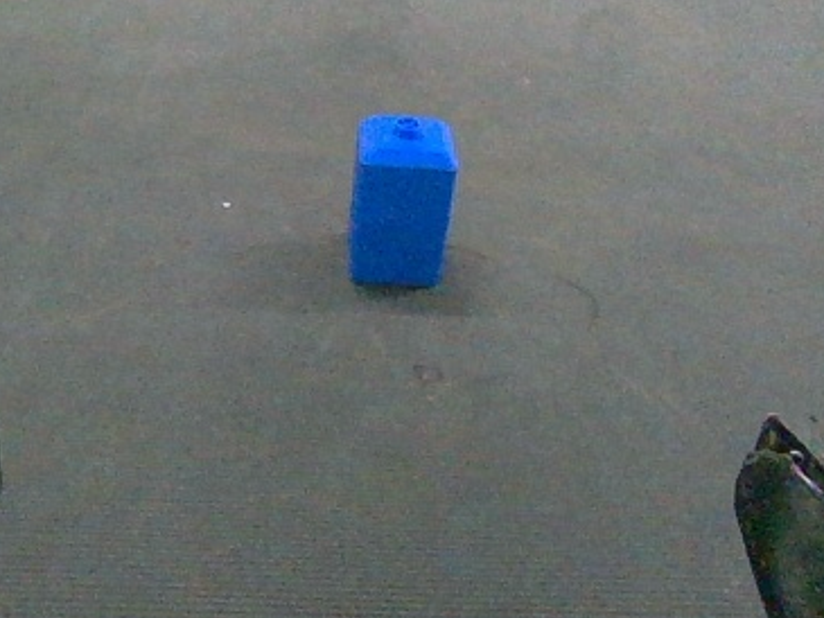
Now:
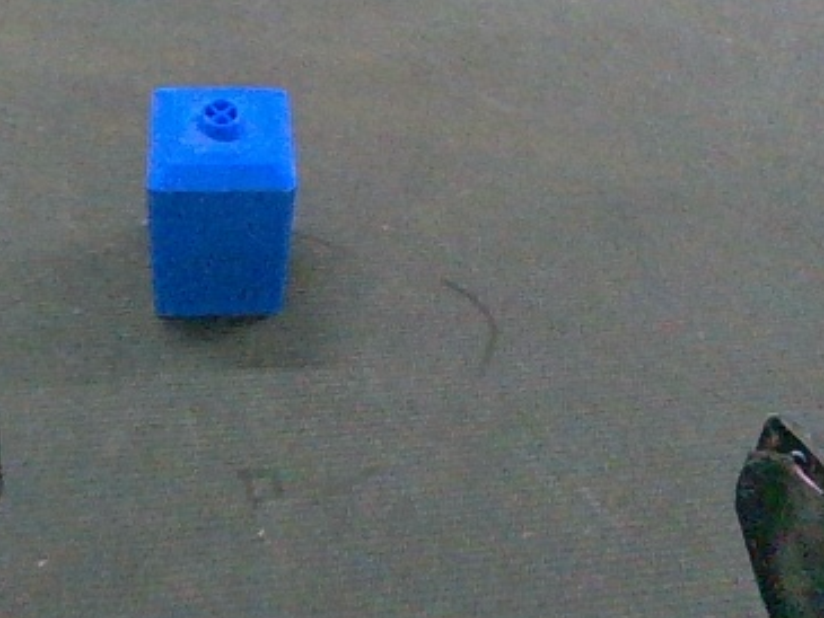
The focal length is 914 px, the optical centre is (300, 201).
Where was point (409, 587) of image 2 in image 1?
[537, 435]
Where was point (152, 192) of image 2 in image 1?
[361, 168]
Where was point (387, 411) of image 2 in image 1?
[518, 342]
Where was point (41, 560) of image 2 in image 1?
[279, 398]
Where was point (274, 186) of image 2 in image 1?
[443, 166]
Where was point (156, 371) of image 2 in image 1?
[352, 309]
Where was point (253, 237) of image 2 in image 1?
[427, 210]
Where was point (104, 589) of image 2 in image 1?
[323, 417]
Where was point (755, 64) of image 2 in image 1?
[803, 174]
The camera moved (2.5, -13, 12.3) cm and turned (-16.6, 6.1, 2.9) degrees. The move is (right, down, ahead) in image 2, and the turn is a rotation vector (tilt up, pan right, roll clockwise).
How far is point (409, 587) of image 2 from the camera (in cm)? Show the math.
Same point in image 1: (537, 435)
Lens distortion: small
With the camera's turn undone = (537, 435) rotated by (16.6, -6.1, -2.9) degrees = (434, 154)
Shift in y = 154 − 587 = -433 px
Pixels from centre = 154 − 201 = -47 px
Depth = (focal length × move down − pixels from centre × move ahead) / shift = (914 × (-13) − (-47) × 12.3) / (-433) = (-11882 − (-578.1)) / (-433) = -11303.9 / (-433) = 26.1 cm
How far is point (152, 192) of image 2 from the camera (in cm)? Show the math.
Same point in image 1: (361, 168)
Lens distortion: small
With the camera's turn undone = (361, 168) rotated by (16.6, -6.1, -2.9) degrees = (255, -108)
Shift in y = -108 − 192 = -300 px
Pixels from centre = -108 − 201 = -309 px
Depth = (focal length × move down − pixels from centre × move ahead) / shift = (914 × (-13) − (-309) × 12.3) / (-300) = (-11882 − (-3800.7)) / (-300) = -8081.3 / (-300) = 26.9 cm
